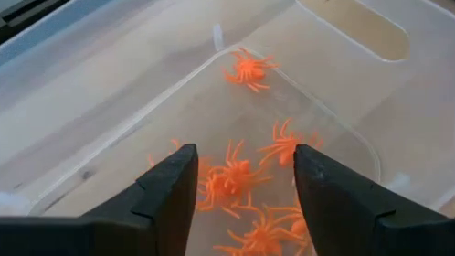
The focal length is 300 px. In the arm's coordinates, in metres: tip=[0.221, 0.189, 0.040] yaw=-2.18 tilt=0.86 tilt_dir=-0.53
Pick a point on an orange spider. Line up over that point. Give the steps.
Orange spider: at (249, 66)
Spot straight below the gripper: (251, 192)
Error right in the image ≈ 0.003 m
Error up in the image ≈ 0.080 m
Image right, in the arm's axes = (cos(yaw), sin(yaw)) = (cos(-2.18), sin(-2.18)) = (-0.572, -0.820)
Image up, in the arm's axes = (-sin(yaw), cos(yaw)) = (0.820, -0.572)
Move = error right · image right + error up · image up = 0.003 · (-0.572, -0.820) + 0.080 · (0.820, -0.572) = (0.064, -0.048) m
Target = tip + move = (0.221, 0.189) + (0.064, -0.048) = (0.285, 0.141) m
Length of the move = √(0.064² + (-0.048)²) = 0.080 m
Lined up before moving (within 0.02 m)? 0.080 ≥ 0.02, so no
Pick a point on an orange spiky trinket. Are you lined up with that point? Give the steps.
Orange spiky trinket: at (229, 182)
Spot straight below the gripper: (251, 192)
Error right in the image ≈ -0.011 m
Error up in the image ≈ 0.006 m
Image right, in the arm's axes = (cos(yaw), sin(yaw)) = (cos(-2.18), sin(-2.18)) = (-0.572, -0.820)
Image up, in the arm's axes = (-sin(yaw), cos(yaw)) = (0.820, -0.572)
Move = error right · image right + error up · image up = -0.011 · (-0.572, -0.820) + 0.006 · (0.820, -0.572) = (0.011, 0.006) m
Target = tip + move = (0.221, 0.189) + (0.011, 0.006) = (0.232, 0.195) m
Length of the move = √(0.011² + 0.006²) = 0.013 m
Lined up (within 0.02 m)? 0.013 < 0.02, so yes
